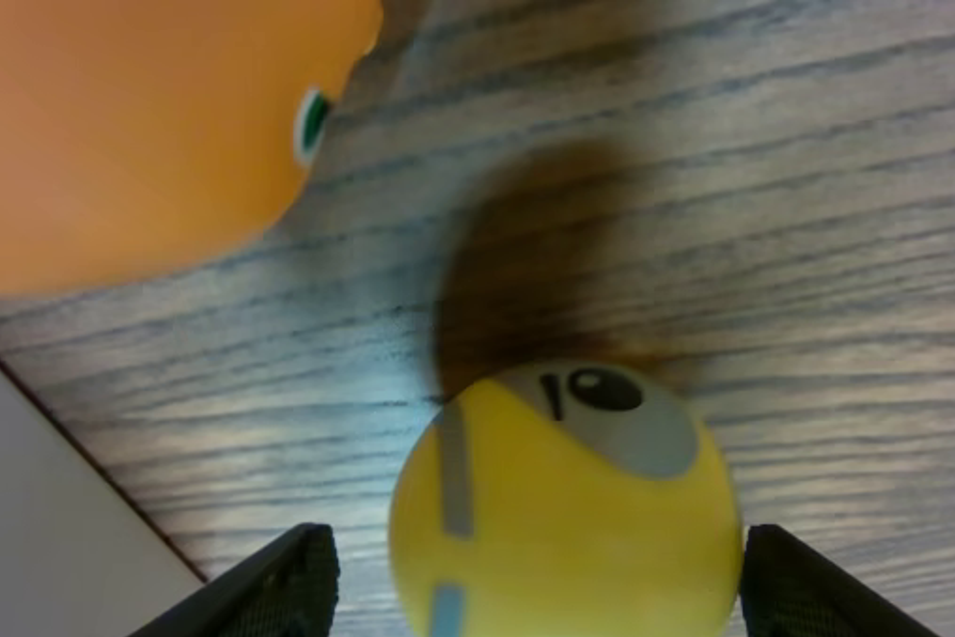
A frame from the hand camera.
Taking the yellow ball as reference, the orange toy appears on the left side in the photo.
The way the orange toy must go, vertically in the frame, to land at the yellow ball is down.
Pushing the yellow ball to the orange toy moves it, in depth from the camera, closer
